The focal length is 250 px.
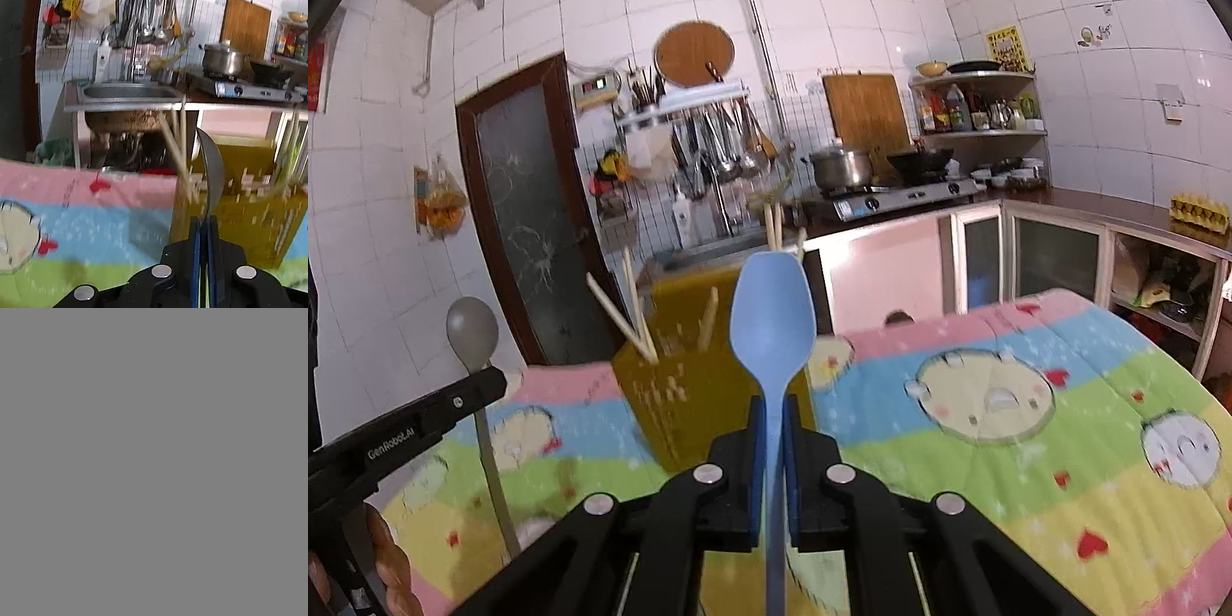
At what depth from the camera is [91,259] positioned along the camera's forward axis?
299 mm

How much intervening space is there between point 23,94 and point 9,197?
1.200 metres

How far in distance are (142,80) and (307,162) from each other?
1.263 metres

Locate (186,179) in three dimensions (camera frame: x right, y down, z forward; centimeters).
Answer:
(3.4, 2.7, 25.6)

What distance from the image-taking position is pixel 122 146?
1581mm

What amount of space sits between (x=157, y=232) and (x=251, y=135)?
48.28 inches

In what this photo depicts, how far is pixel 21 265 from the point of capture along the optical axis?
0.890 feet

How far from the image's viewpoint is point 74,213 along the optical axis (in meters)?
0.375

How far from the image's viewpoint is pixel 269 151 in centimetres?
29.5

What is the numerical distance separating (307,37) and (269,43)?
33.0cm

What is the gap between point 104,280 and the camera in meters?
0.272

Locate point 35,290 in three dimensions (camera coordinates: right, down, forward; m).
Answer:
(-0.153, 0.159, 0.244)

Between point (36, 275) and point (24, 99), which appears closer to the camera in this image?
point (36, 275)

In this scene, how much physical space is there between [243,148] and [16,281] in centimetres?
33.7

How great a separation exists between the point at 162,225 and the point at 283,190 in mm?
187

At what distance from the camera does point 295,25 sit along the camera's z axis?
1.569 m

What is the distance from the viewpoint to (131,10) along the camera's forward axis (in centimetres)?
127.4

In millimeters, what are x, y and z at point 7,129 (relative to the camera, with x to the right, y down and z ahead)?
(-966, -161, 1407)

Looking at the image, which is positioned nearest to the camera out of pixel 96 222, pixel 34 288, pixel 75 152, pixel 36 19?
pixel 34 288

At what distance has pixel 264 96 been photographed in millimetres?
1302

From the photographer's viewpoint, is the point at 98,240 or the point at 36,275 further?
the point at 98,240

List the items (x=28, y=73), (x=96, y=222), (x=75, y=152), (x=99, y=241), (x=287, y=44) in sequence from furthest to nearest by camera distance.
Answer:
(x=287, y=44) → (x=28, y=73) → (x=75, y=152) → (x=96, y=222) → (x=99, y=241)
